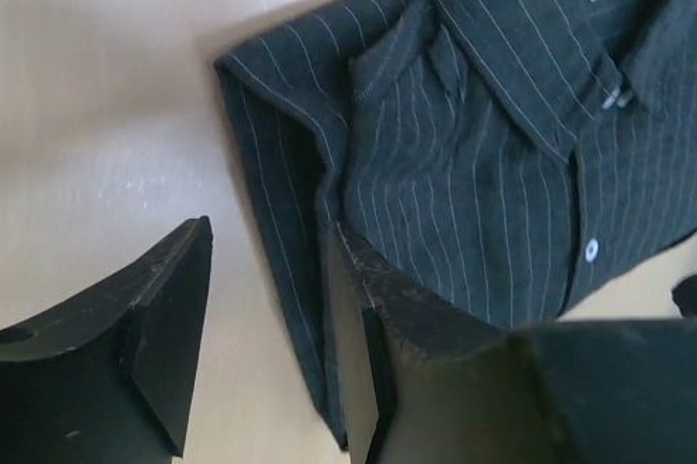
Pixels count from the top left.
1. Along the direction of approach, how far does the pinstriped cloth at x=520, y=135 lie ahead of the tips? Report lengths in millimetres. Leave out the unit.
85
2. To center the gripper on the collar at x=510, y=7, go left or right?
right
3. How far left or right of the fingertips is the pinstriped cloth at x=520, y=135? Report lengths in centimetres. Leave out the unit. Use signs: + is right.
10.8
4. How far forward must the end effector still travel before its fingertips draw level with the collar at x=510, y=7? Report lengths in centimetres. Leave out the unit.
9.1
